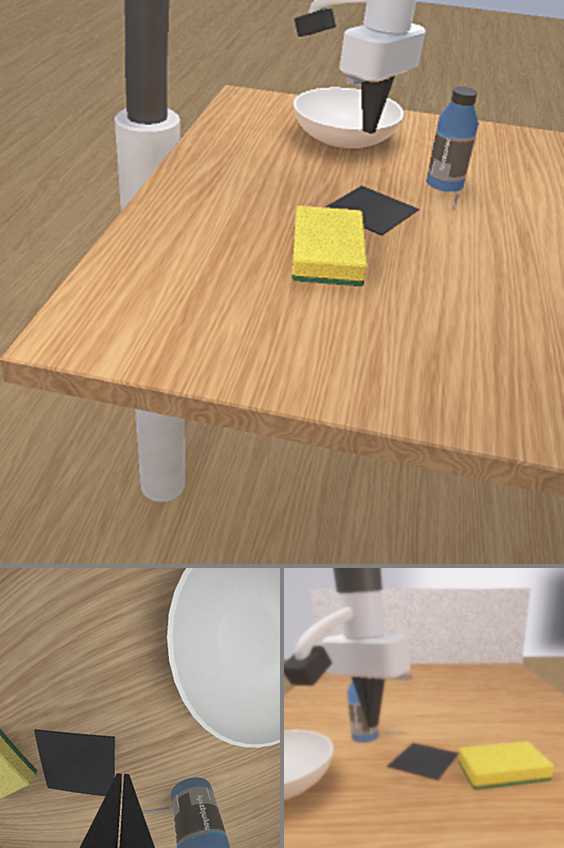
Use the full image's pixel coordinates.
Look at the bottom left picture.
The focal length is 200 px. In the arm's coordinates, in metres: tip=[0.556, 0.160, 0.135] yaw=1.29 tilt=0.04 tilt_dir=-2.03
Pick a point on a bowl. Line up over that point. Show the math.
Bowl: at (253, 640)
Where the gripper would land: (128, 729)
Error right in the picture ≈ 0.103 m
Error up in the picture ≈ 0.095 m
Picture right, in the arm's axes = (cos(yaw), sin(yaw)) = (cos(1.29), sin(1.29)) = (0.277, 0.961)
Picture up, in the arm's axes = (-sin(yaw), cos(yaw)) = (-0.961, 0.277)
Move = error right * picture right + error up * picture up = 0.103 * (0.277, 0.961) + 0.095 * (-0.961, 0.277) = (-0.063, 0.125) m
Goal = tip + move = (0.556, 0.160) + (-0.063, 0.125) = (0.493, 0.285) m
Distance to move = sqrt((-0.063)^2 + 0.125^2) = 0.140 m
Lined up already (within 0.02 m)? 0.140 >= 0.02, so no
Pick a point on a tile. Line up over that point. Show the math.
Tile: at (77, 761)
Where the gripper would land: (128, 729)
Error right in the picture ≈ -0.052 m
Error up in the picture ≈ -0.042 m
Picture right, in the arm's axes = (cos(yaw), sin(yaw)) = (cos(1.29), sin(1.29)) = (0.277, 0.961)
Picture up, in the arm's axes = (-sin(yaw), cos(yaw)) = (-0.961, 0.277)
Move = error right * picture right + error up * picture up = -0.052 * (0.277, 0.961) + (-0.042) * (-0.961, 0.277) = (0.026, -0.062) m
Goal = tip + move = (0.556, 0.160) + (0.026, -0.062) = (0.582, 0.098) m
Distance to move = sqrt(0.026^2 + (-0.062)^2) = 0.067 m
Lined up already (within 0.02 m)? 0.067 >= 0.02, so no
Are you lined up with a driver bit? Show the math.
Driver bit: at (155, 810)
Where the gripper would land: (128, 729)
Error right in the picture ≈ 0.040 m
Error up in the picture ≈ -0.114 m
Picture right, in the arm's axes = (cos(yaw), sin(yaw)) = (cos(1.29), sin(1.29)) = (0.277, 0.961)
Picture up, in the arm's axes = (-sin(yaw), cos(yaw)) = (-0.961, 0.277)
Move = error right * picture right + error up * picture up = 0.040 * (0.277, 0.961) + (-0.114) * (-0.961, 0.277) = (0.121, 0.007) m
Goal = tip + move = (0.556, 0.160) + (0.121, 0.007) = (0.677, 0.167) m
Distance to move = sqrt(0.121^2 + 0.007^2) = 0.121 m
Lined up (within 0.02 m)? 0.121 >= 0.02, so no
